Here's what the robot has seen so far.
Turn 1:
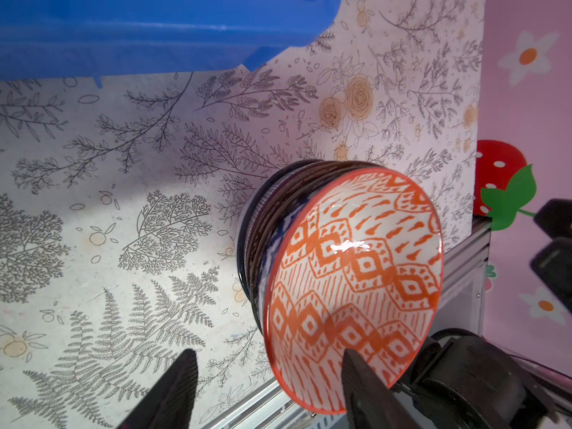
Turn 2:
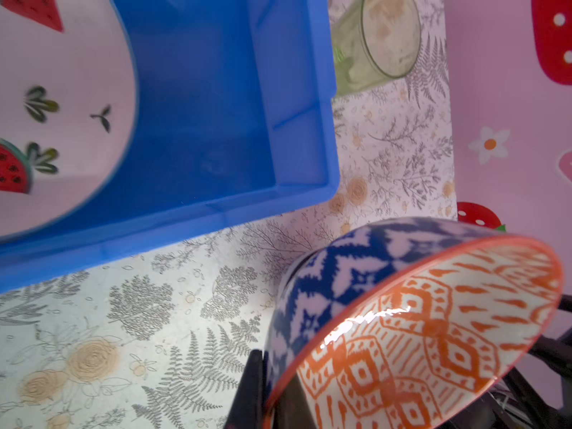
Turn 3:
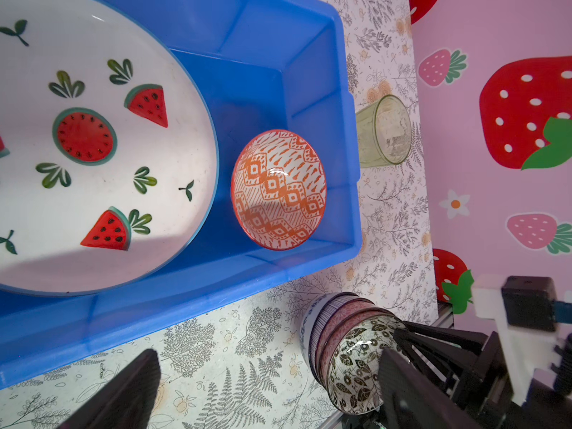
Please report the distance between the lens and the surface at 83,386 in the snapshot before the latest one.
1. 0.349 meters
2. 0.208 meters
2. 0.208 meters
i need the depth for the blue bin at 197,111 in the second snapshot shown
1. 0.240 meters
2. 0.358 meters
1. 0.240 meters
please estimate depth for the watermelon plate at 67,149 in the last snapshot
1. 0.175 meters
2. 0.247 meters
1. 0.175 meters
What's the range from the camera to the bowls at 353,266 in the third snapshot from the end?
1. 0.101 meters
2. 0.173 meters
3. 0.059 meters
2. 0.173 meters
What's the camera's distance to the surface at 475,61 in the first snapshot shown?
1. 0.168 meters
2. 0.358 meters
2. 0.358 meters
